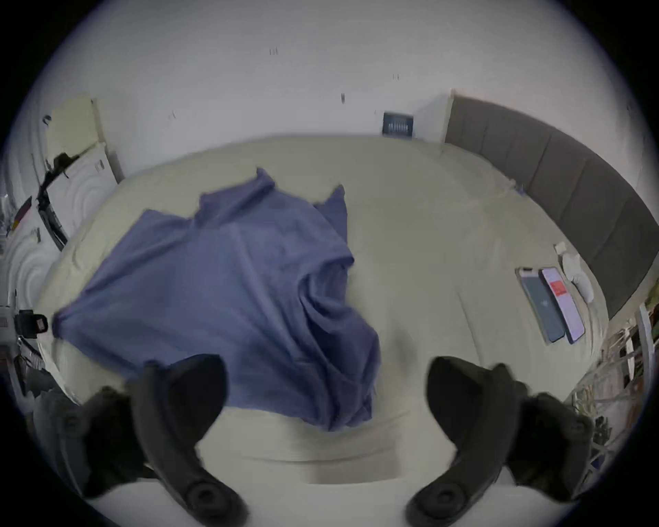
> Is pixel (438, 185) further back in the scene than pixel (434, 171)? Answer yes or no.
no
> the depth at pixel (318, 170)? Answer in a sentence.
I'd say 0.439 m.
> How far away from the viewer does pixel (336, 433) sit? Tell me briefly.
Roughly 0.126 m from the viewpoint.
